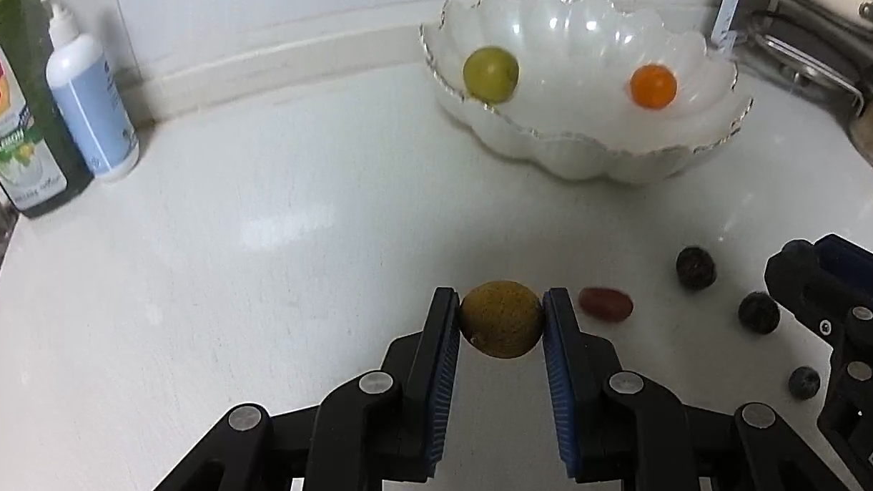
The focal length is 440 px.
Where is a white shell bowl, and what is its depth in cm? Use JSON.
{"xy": [570, 117], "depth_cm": 38.1}
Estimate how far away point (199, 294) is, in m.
0.228
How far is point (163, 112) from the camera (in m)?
0.351
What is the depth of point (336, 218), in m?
0.286
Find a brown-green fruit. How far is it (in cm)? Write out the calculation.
Position in the image: (502, 317)
Edges: (501, 280), (501, 358)
Size in pixels = 358 - 280 = 78 px
Physical size ≈ 2.1 cm
Distance from the camera = focal length × physical size / size in pixels = 440 × 2.1 / 78 = 11.8 cm
